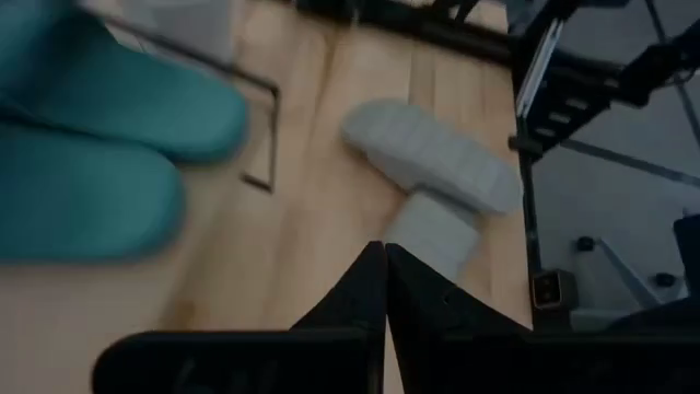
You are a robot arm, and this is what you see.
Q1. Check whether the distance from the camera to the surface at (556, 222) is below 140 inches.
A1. yep

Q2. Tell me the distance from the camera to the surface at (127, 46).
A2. The surface at (127, 46) sits about 11.3 inches away.

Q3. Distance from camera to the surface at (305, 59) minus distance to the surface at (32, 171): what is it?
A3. 13.3 inches.

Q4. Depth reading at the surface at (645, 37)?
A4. I'd estimate 104.5 inches.

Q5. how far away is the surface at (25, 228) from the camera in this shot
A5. Roughly 8.4 inches.

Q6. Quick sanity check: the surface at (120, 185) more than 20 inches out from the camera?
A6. nope

